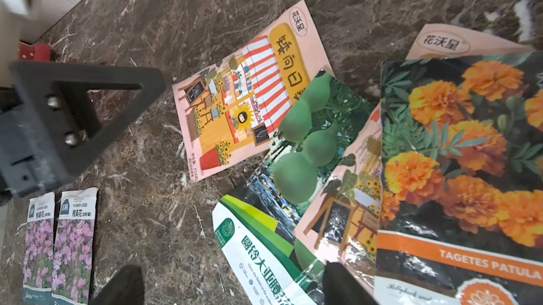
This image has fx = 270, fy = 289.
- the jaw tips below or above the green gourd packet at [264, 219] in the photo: Below
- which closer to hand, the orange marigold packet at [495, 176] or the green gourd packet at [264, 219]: The green gourd packet
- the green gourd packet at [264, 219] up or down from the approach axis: Down
